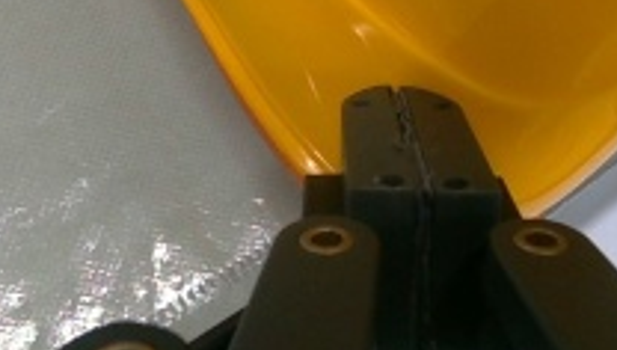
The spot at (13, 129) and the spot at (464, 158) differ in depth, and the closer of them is the spot at (464, 158).
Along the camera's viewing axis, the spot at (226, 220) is 32.0 centimeters out.
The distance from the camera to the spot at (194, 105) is 33.4 centimeters.
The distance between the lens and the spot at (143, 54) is 33.6 centimeters.
